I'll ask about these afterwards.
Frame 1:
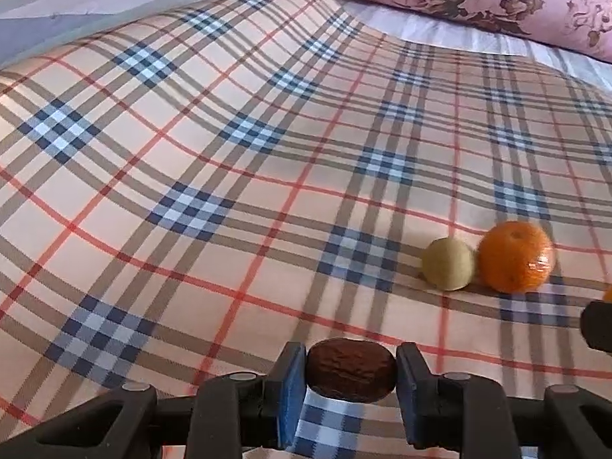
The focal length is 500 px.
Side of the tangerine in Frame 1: right.
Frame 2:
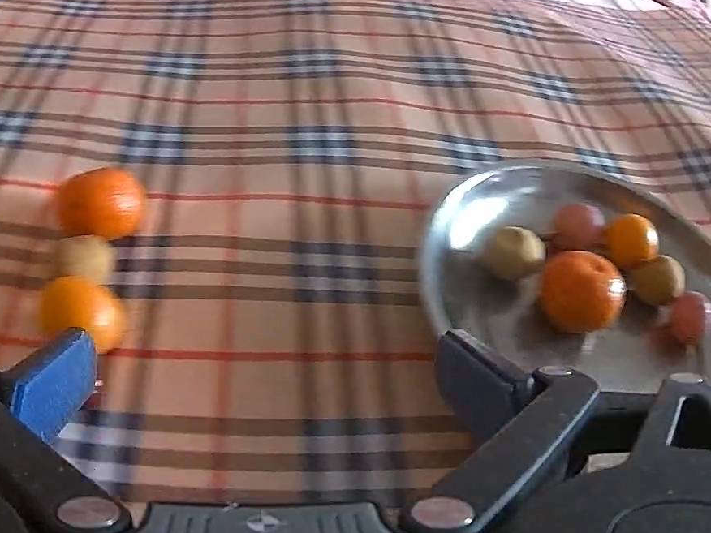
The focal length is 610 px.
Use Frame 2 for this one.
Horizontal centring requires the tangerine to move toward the right.
